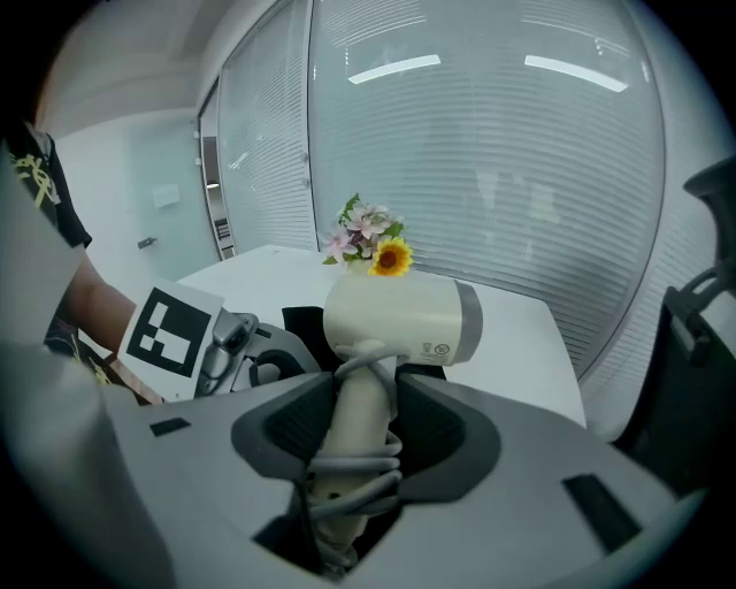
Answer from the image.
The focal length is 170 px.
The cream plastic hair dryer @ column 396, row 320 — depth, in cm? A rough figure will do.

12

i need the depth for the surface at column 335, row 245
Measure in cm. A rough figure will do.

31

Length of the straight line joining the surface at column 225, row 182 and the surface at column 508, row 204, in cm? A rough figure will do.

169

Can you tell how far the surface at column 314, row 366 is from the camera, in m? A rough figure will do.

0.17

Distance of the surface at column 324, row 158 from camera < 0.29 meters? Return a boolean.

False

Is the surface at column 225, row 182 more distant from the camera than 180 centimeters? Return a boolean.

False

